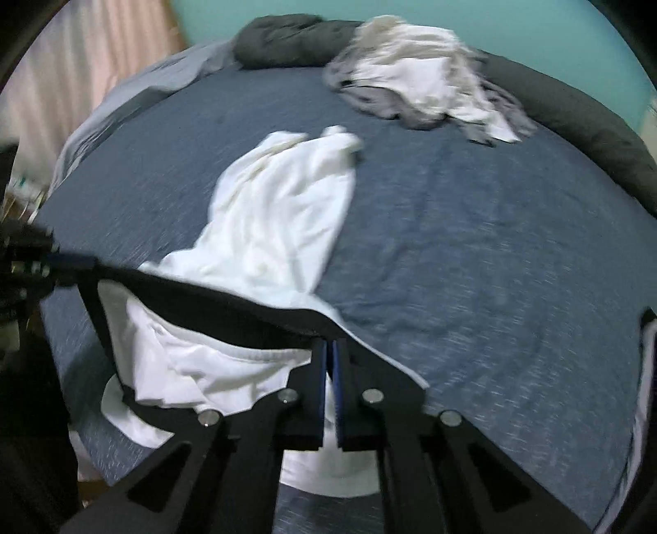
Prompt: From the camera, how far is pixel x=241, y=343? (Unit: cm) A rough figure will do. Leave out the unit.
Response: 15

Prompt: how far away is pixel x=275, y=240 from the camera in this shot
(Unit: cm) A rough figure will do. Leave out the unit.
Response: 23

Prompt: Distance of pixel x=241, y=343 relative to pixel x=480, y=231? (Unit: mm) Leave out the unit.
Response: 249

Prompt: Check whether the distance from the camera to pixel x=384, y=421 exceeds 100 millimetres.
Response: No.

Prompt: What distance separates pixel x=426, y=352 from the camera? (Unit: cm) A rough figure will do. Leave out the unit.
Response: 18

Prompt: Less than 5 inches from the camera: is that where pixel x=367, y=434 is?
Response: Yes.

